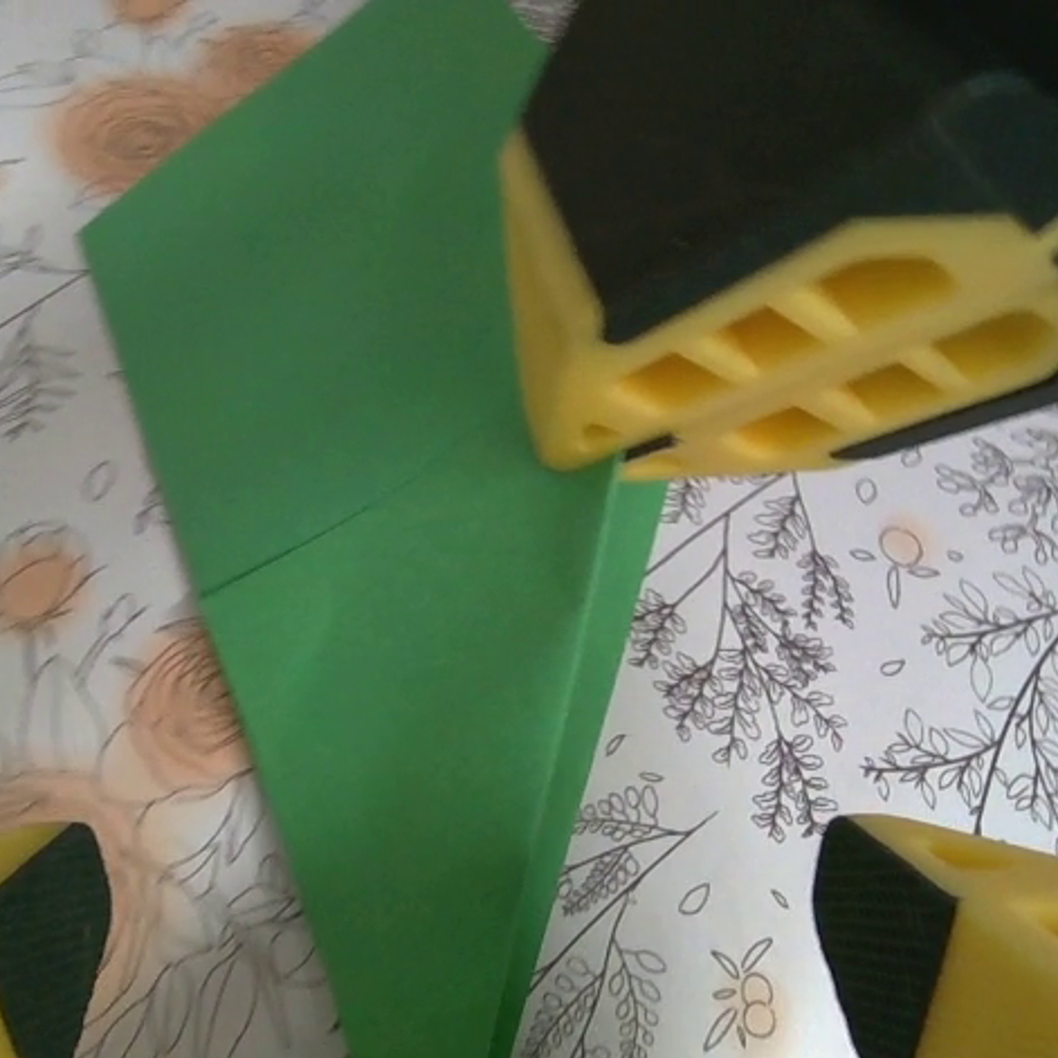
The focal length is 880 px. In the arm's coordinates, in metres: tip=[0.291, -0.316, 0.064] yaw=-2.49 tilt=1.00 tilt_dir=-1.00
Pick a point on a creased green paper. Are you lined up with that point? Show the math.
Creased green paper: at (369, 450)
Where the gripper would land if lowered vertically: (428, 909)
Gap right in the image ≈ -0.011 m
Gap up in the image ≈ 0.069 m
Image right, in the arm's axes = (cos(yaw), sin(yaw)) = (cos(-2.49), sin(-2.49)) = (-0.795, -0.606)
Image up, in the arm's axes = (-sin(yaw), cos(yaw)) = (0.606, -0.795)
Move = gap right × image right + gap up × image up = -0.011 × (-0.795, -0.606) + 0.069 × (0.606, -0.795) = (0.051, -0.048) m
Goal = tip + move = (0.291, -0.316) + (0.051, -0.048) = (0.342, -0.364) m
Length of the move = √(0.051² + (-0.048)²) = 0.070 m
Lined up (within 0.02 m)? 0.070 ≥ 0.02, so no
